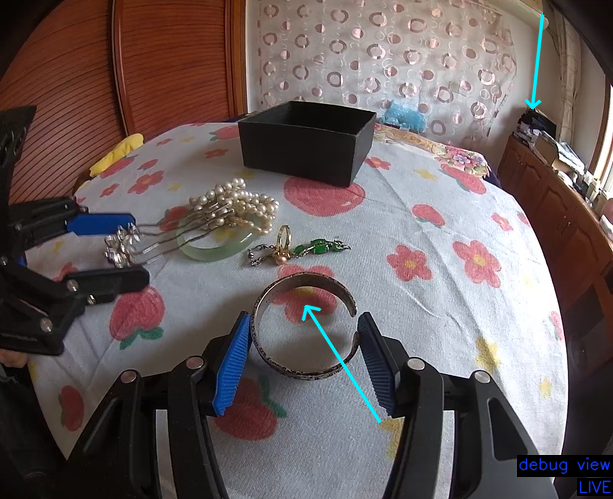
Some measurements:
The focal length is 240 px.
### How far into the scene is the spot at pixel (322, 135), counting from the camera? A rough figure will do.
I'd say 19 cm.

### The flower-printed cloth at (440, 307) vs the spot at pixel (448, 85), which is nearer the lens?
I'd say the flower-printed cloth at (440, 307).

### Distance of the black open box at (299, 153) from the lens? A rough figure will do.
Roughly 22 cm.

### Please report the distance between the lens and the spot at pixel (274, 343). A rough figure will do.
Roughly 12 cm from the viewpoint.

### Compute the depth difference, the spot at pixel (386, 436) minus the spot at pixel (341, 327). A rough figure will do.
I'd say -4 cm.

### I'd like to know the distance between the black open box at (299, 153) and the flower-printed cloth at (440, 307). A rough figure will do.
Approximately 18 cm.

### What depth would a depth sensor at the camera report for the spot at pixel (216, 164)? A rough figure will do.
It's roughly 26 cm from the lens.

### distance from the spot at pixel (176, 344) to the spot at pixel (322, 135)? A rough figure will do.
Around 20 cm.

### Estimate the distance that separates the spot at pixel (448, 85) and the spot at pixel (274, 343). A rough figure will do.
~217 cm

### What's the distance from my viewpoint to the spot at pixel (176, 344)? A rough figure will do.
12 cm or so.

